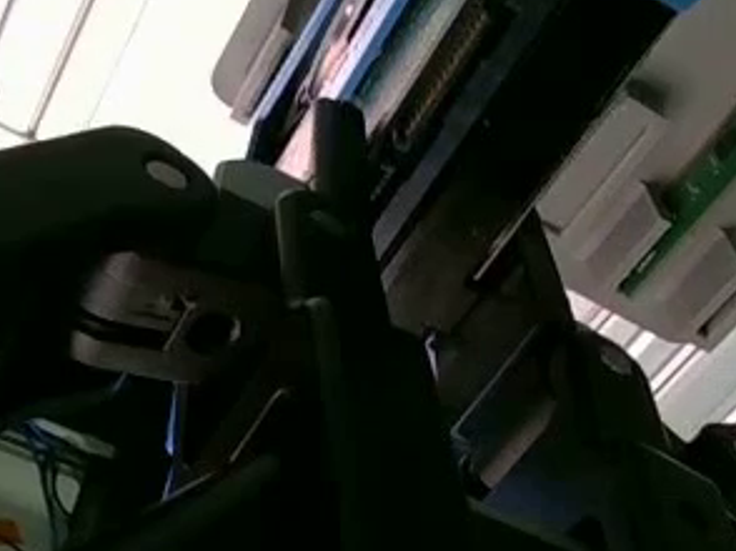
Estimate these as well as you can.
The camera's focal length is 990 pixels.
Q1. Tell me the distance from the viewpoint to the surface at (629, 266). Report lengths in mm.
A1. 339

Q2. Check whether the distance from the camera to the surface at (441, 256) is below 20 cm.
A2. Yes.

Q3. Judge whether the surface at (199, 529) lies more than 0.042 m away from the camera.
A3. Yes.

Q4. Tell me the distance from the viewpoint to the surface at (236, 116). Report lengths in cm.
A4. 34.1

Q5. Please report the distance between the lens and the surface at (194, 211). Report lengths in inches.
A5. 4.3

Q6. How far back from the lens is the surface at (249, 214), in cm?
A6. 12.0

